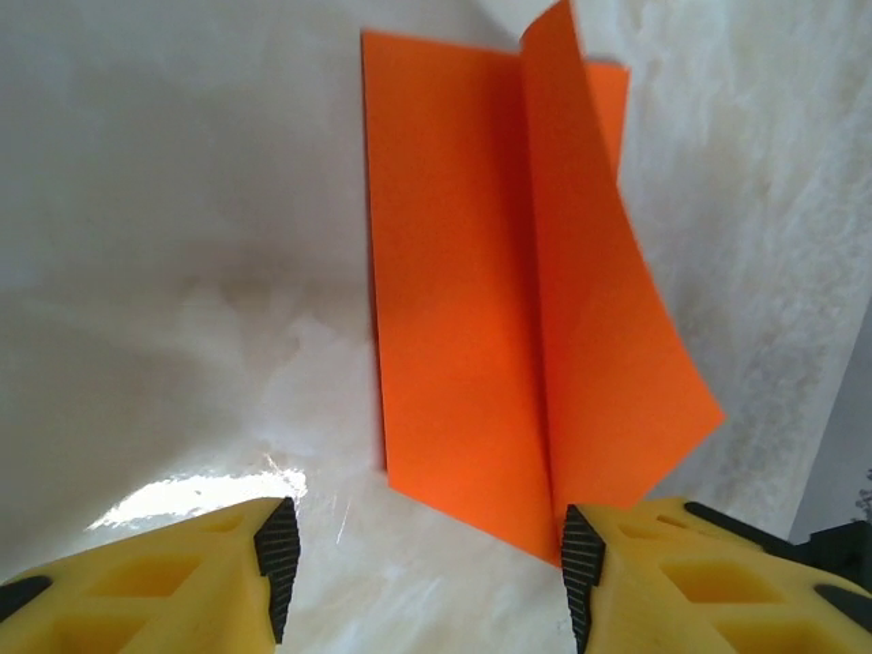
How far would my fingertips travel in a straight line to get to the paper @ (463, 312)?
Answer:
6.3 cm.
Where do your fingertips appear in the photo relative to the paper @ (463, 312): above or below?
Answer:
Below.
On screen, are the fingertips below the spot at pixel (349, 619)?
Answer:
No.
